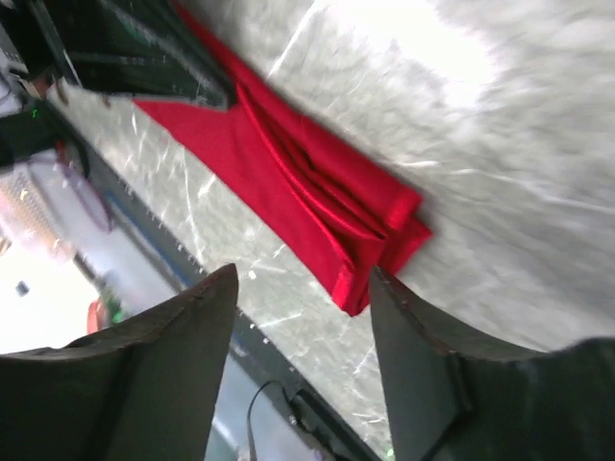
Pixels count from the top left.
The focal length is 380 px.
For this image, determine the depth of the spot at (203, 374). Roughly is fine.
108 mm.
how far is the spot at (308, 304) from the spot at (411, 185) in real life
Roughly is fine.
146 mm.
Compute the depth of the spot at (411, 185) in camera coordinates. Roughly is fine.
168 mm.
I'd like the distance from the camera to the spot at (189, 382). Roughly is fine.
97 mm.
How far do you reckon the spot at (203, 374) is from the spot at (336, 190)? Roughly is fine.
101 mm.
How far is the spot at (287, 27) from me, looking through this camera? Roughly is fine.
174 mm.
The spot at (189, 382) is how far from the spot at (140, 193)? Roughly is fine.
379 mm.
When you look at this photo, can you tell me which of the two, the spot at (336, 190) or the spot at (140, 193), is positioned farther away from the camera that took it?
The spot at (140, 193).
